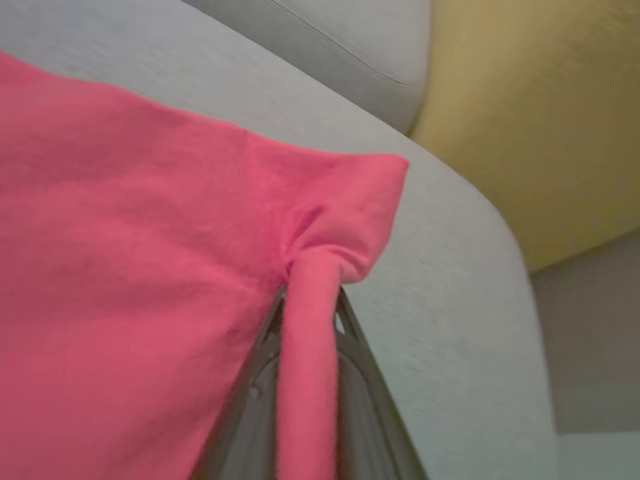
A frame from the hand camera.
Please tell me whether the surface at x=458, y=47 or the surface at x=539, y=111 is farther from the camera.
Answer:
the surface at x=458, y=47
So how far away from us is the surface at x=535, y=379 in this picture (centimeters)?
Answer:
~25.5 cm
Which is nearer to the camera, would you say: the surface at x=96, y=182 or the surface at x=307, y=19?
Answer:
the surface at x=96, y=182
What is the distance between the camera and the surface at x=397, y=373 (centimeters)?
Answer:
~18.2 cm
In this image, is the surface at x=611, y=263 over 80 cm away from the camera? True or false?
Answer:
false
